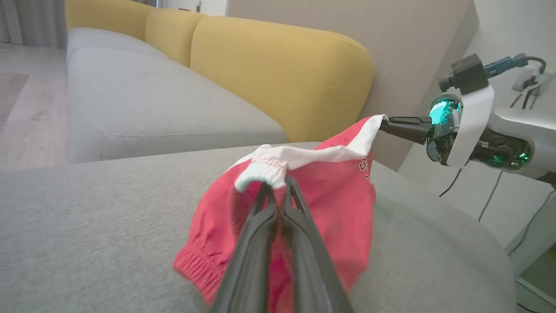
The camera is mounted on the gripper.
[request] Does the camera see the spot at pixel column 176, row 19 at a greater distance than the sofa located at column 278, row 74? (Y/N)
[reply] Y
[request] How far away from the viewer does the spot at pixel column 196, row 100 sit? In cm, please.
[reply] 63.8
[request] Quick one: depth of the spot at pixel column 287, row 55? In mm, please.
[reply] 780
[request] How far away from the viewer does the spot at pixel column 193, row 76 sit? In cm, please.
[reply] 100.7
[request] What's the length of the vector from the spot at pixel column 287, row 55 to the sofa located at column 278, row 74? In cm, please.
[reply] 7.5
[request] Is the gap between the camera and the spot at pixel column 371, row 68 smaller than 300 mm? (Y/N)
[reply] N
